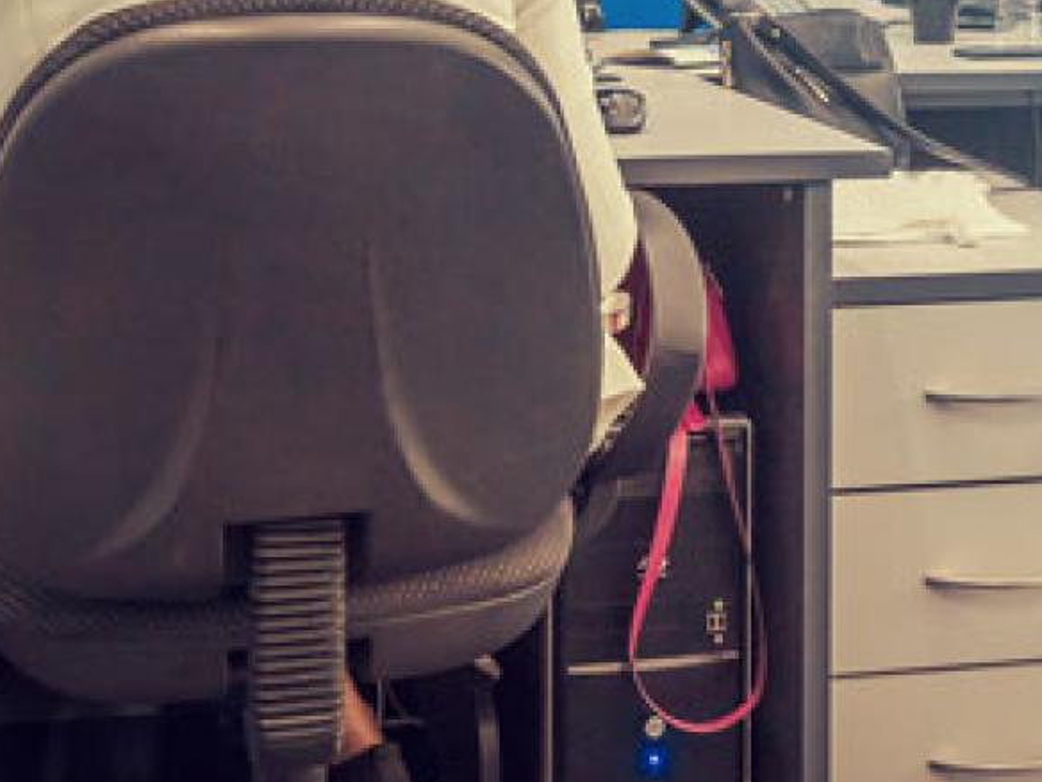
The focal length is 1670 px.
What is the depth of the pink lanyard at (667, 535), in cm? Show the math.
Opposite edges: (709, 391), (709, 735)
Physical size ≈ 32.9 cm
Apparent size = 735 - 391 = 344 px
Depth = focal length * physical size / apparent size = 1670 * 32.9 / 344 = 159.7 cm
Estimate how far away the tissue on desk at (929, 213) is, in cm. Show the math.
Opposite edges: (832, 231), (1027, 229)
Physical size ≈ 20.1 cm
Apparent size = sqrt((1027 - 832)^2 + (231 - 229)^2) = 195 px
Depth = focal length * physical size / apparent size = 1670 * 20.1 / 195 = 172.1 cm
